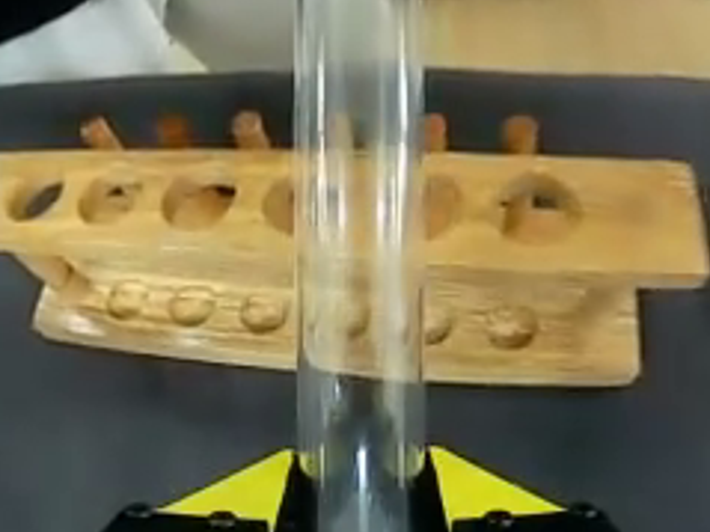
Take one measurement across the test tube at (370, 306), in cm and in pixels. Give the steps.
Real size ~ 2.0 cm
Endpoints: (298, 306), (420, 306)
Apparent size = 420 - 298 = 122 px
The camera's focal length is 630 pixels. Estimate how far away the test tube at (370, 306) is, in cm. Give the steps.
Distance = focal length * real size / apparent size = 630 * 2.0 / 122 = 10.3 cm
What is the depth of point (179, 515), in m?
0.082
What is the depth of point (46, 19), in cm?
36.2
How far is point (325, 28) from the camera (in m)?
0.104
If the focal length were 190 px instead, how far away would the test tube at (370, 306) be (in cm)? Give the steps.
Distance = focal length * real size / apparent size = 190 * 2.0 / 122 = 3.1 cm
